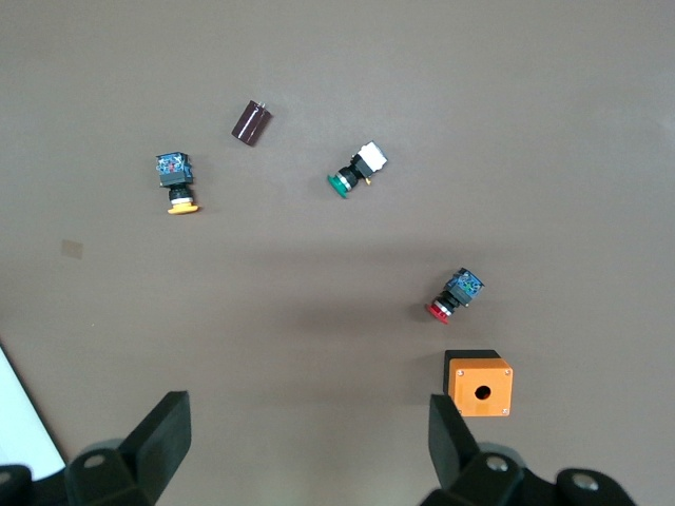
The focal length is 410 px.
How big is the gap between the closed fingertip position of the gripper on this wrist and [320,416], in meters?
0.505

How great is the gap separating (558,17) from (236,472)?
805mm

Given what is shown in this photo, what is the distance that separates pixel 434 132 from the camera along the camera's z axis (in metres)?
0.550

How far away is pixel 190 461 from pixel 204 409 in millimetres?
95

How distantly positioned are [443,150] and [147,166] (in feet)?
1.340

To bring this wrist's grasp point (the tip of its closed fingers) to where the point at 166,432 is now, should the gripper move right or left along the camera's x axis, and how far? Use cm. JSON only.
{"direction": "left", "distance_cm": 4.5}

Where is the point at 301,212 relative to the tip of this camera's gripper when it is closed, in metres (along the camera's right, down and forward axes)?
(-0.044, -0.119, 0.408)

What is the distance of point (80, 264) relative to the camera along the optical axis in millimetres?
589

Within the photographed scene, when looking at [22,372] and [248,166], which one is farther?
[22,372]

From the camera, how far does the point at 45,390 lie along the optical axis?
62.6 cm

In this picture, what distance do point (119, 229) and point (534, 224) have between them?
58.8 centimetres

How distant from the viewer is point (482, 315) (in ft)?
1.964

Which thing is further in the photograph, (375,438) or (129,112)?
(375,438)

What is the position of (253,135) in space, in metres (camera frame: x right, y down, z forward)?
(-0.114, -0.157, 0.537)

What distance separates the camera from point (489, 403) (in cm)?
55.7

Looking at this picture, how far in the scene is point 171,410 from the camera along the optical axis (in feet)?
0.437

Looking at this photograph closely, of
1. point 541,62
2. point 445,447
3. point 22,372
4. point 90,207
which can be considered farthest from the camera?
point 22,372

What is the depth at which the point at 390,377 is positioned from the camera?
2.026ft

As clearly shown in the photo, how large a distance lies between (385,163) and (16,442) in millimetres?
701

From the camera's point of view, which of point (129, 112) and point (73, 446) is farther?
point (73, 446)

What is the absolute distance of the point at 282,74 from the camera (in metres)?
0.538

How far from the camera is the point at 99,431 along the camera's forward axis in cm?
63.8

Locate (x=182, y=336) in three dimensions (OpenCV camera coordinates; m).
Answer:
(-0.235, 0.123, 0.608)

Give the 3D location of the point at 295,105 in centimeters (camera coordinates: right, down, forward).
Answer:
(-5.9, -19.9, 54.5)

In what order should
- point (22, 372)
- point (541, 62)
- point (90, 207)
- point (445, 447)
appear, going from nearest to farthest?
point (445, 447) < point (541, 62) < point (90, 207) < point (22, 372)

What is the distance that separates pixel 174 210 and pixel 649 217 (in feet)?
2.155

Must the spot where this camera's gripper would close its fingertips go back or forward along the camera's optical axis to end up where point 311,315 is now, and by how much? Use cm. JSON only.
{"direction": "forward", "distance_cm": 43.7}
